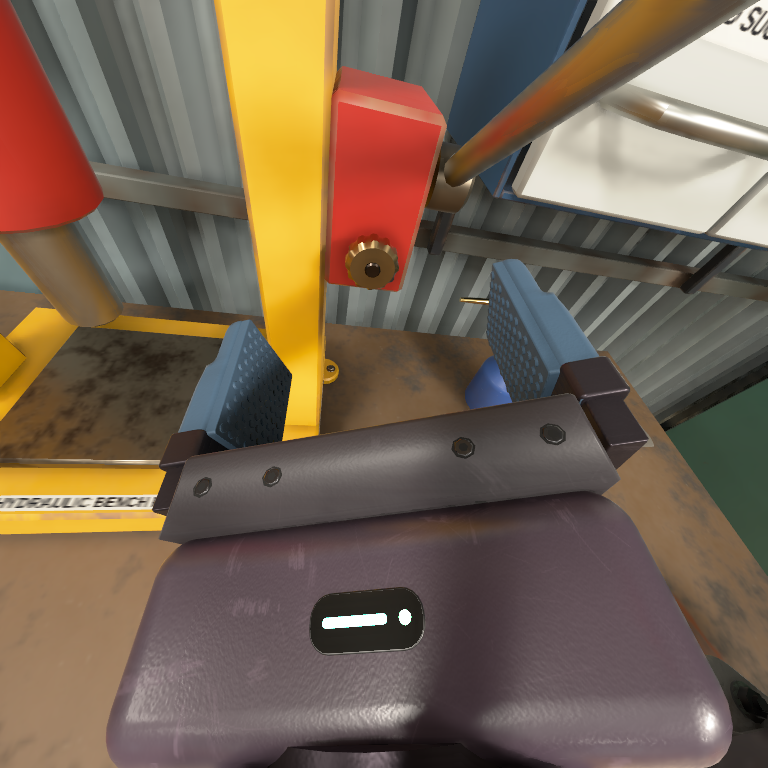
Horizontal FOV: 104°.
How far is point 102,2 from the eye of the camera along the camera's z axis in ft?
0.969

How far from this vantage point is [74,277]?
7.51 inches

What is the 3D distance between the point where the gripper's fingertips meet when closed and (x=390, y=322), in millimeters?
500

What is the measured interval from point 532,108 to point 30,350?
1.575 feet

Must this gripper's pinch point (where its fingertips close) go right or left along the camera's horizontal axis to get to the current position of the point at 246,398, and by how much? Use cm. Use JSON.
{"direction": "left", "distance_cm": 4.6}

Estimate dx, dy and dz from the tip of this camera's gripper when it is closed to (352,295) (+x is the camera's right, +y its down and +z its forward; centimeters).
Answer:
(-5.6, -14.2, 43.1)

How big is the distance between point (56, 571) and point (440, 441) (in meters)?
0.388

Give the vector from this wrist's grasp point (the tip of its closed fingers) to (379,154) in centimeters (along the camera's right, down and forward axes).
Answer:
(0.1, -7.9, 0.6)

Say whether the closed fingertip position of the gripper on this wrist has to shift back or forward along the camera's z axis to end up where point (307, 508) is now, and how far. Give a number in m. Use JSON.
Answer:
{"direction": "back", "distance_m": 0.067}

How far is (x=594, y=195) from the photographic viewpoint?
0.699 ft

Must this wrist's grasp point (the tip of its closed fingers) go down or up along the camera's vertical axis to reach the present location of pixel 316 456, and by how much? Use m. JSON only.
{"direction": "down", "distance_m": 0.041}

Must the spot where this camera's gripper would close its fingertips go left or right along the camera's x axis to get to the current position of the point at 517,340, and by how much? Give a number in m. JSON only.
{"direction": "right", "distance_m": 0.046}

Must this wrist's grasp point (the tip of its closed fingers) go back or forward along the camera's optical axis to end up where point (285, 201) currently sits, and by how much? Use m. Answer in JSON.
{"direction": "forward", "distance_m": 0.019}

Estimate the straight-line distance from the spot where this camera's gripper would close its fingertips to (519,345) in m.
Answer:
0.059

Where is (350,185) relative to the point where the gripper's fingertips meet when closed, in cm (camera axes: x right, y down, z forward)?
(-1.3, -7.1, 1.5)

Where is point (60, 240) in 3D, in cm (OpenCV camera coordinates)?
(-19.1, -8.5, 17.6)

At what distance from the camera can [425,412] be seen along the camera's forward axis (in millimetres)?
440

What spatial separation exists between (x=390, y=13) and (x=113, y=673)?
0.637m

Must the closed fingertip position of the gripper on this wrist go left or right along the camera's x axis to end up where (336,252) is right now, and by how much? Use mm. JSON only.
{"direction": "left", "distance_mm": 24}

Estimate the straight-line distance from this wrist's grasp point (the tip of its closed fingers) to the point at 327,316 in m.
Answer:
0.533
